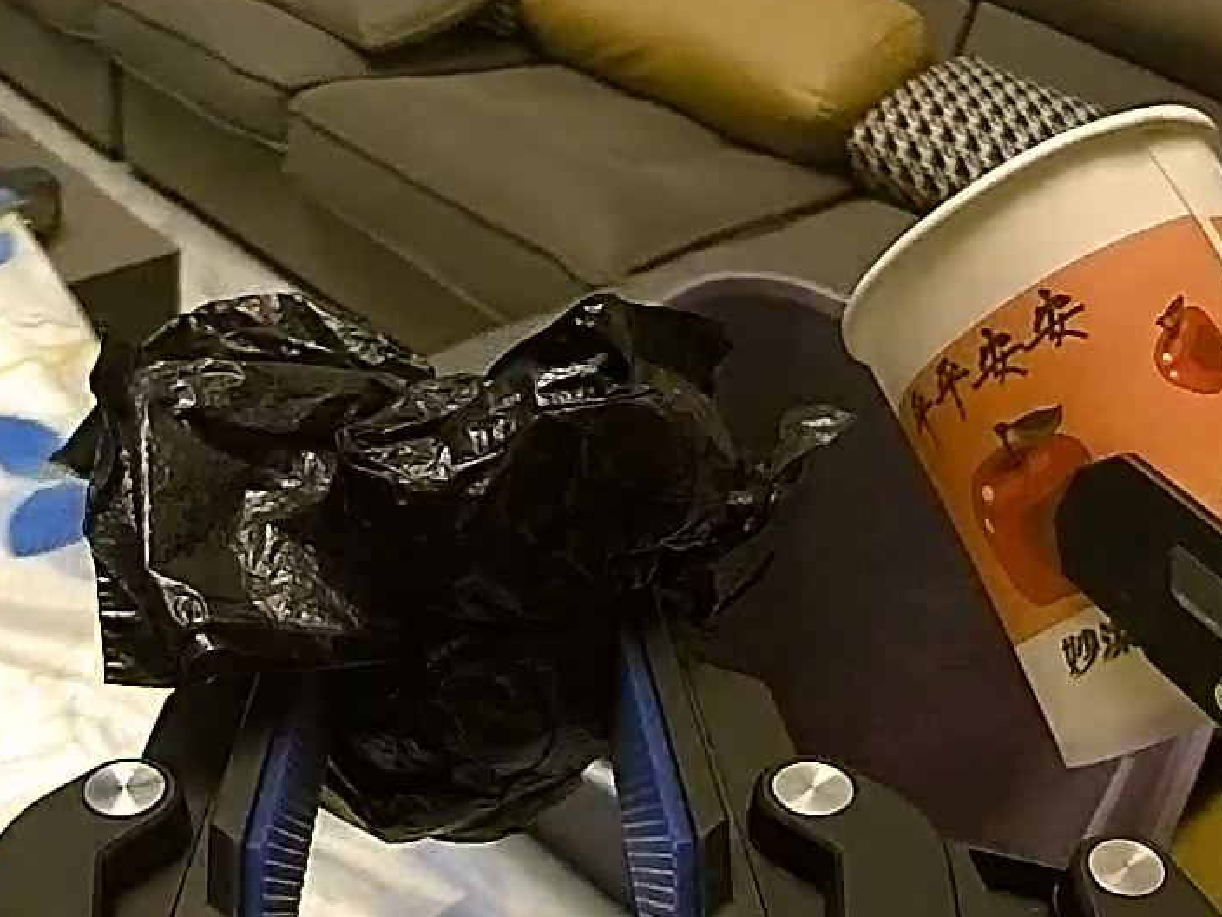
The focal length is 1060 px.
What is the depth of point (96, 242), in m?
0.988
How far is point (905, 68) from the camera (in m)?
1.458
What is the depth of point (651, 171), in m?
1.378
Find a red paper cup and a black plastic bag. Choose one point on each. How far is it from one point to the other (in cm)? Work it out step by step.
Red paper cup: pixel (1085, 304), depth ≈ 12.3 cm
Black plastic bag: pixel (304, 492), depth ≈ 9.7 cm
Offset across the image ≈ 9.8 cm
Depth offset = 12.3 - 9.7 = 2.6 cm
Straight-line distance = √(offset across the image² + depth offset²) = √(9.8² + 2.6²) = 10.1 cm
